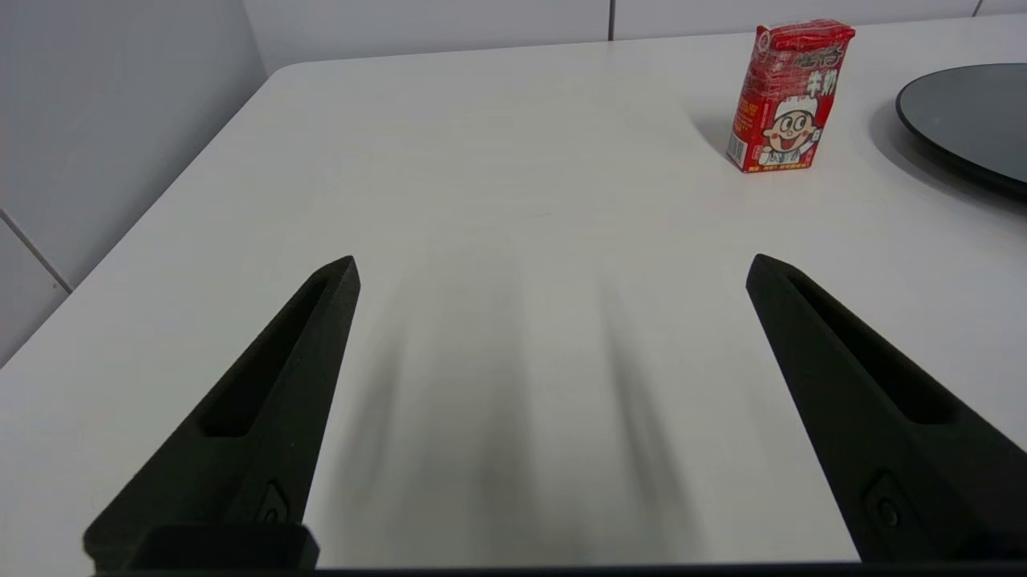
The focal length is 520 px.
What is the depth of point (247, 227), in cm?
33.7
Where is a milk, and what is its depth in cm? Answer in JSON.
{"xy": [789, 96], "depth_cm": 31.9}
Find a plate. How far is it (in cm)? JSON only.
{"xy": [971, 120], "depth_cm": 37.2}
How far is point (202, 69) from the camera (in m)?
0.467
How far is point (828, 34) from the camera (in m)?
0.301
